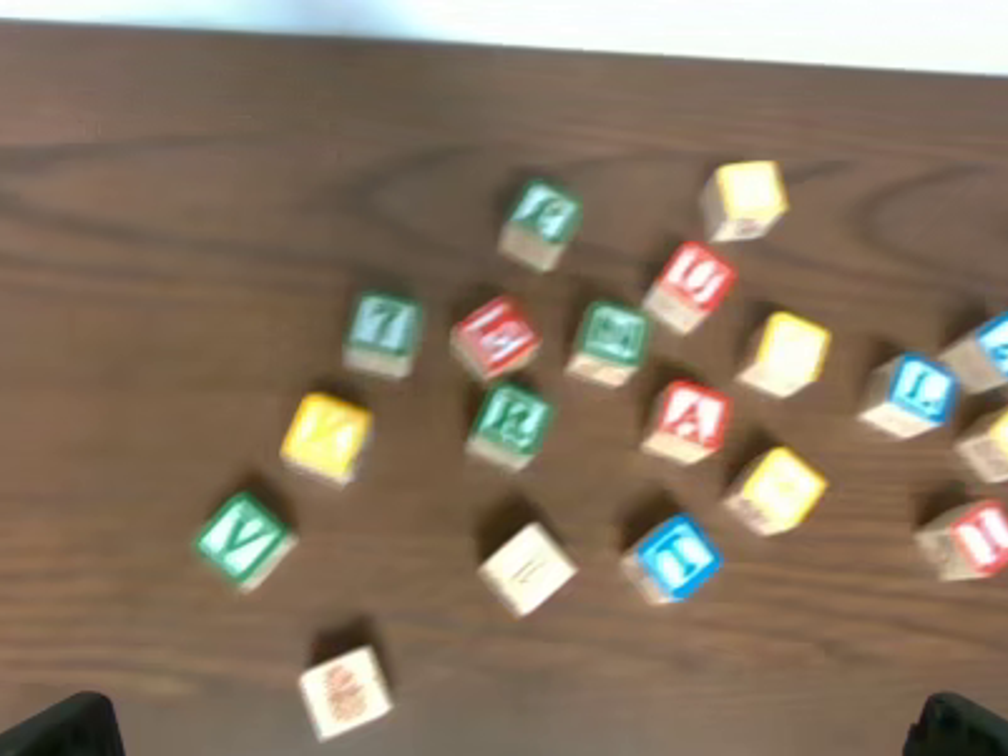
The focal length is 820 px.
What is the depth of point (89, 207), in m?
0.417
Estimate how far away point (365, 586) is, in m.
0.391
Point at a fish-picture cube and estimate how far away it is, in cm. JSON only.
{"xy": [695, 280], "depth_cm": 41.5}
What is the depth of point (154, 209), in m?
0.421
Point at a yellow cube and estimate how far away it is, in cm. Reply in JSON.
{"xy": [328, 438], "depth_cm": 37.4}
